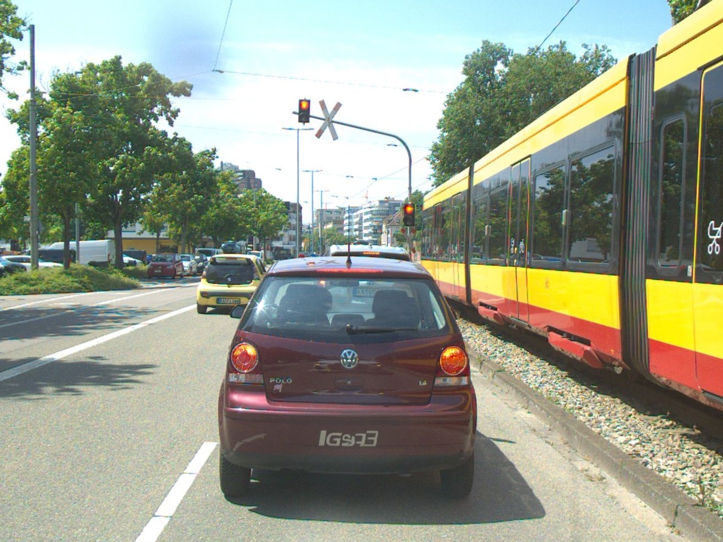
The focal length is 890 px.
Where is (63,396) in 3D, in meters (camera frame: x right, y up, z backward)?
(-3.11, -1.25, -9.22)

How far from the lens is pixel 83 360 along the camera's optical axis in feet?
40.3

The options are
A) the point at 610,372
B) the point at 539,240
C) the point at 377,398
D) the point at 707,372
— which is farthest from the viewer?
the point at 539,240

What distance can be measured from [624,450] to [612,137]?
12.2ft

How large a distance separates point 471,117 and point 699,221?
64.9m

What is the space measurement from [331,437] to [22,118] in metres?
38.1

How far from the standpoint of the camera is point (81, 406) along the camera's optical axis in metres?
8.73

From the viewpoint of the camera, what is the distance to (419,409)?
5213 millimetres

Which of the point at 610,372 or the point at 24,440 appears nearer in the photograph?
the point at 24,440

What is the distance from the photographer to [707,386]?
268 inches

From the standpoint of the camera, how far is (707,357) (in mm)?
6794

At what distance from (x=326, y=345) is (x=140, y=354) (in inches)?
342

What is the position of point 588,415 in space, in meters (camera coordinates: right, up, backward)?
(2.13, -1.30, -8.39)

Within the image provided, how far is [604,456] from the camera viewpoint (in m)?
6.81

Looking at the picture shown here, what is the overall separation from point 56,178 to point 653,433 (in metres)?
35.5

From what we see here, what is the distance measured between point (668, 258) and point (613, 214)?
1.72 meters

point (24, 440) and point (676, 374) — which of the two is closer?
point (24, 440)

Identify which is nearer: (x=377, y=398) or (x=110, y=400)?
(x=377, y=398)

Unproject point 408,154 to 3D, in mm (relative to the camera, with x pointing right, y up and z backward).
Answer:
(1569, 3773, -29938)

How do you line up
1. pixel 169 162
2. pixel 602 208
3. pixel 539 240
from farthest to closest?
pixel 169 162 > pixel 539 240 > pixel 602 208

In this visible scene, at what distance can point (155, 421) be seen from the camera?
803cm

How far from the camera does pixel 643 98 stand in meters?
8.64

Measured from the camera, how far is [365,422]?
5099 millimetres
